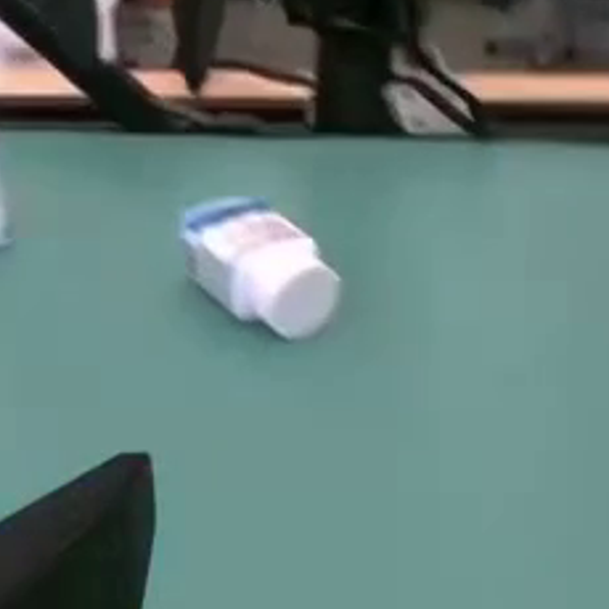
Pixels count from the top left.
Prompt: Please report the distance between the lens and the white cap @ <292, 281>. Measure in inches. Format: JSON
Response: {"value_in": 15.5}

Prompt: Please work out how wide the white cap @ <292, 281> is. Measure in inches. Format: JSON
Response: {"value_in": 1.8}

